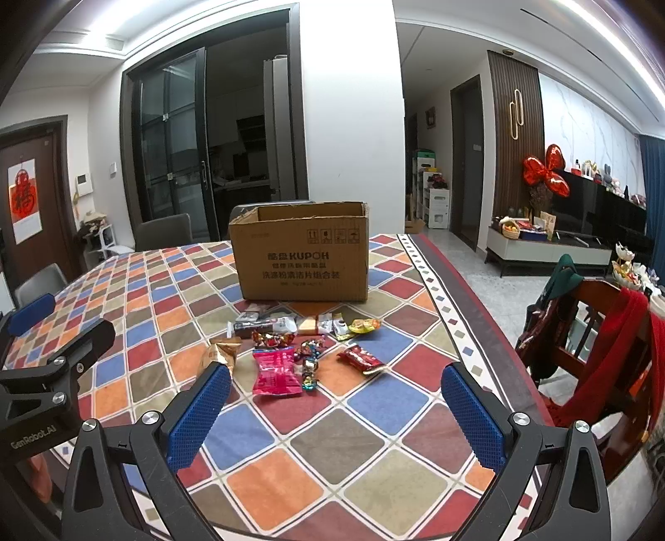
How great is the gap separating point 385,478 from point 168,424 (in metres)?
0.20

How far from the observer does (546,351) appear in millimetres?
422

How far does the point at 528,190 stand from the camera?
195.5 cm

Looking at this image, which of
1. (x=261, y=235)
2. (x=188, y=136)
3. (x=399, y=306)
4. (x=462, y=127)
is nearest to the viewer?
(x=261, y=235)

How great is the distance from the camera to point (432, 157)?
362.1 cm

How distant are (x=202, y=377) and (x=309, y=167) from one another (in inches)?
60.45

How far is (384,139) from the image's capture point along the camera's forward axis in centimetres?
132.0

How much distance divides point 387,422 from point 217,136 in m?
4.19

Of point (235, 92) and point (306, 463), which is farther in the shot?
point (235, 92)

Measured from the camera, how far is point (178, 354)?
331 millimetres

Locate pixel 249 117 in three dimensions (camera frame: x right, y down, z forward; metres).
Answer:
(-1.259, -2.453, 2.994)

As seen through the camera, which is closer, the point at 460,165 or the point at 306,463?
the point at 306,463

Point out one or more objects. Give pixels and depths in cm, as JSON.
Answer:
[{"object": "red packet", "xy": [361, 358], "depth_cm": 29.7}, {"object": "yellow sweet", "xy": [364, 324], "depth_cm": 35.9}, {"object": "pink packet", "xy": [275, 370], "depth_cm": 28.0}, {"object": "table", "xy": [449, 290], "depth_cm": 46.0}, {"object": "tan packet", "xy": [222, 353], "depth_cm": 29.0}]

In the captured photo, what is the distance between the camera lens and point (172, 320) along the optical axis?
0.41 m

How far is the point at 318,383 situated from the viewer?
0.947ft

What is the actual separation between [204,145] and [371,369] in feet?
6.07

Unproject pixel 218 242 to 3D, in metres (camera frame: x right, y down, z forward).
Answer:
(-0.426, -0.158, 0.851)

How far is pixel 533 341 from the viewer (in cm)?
36.1
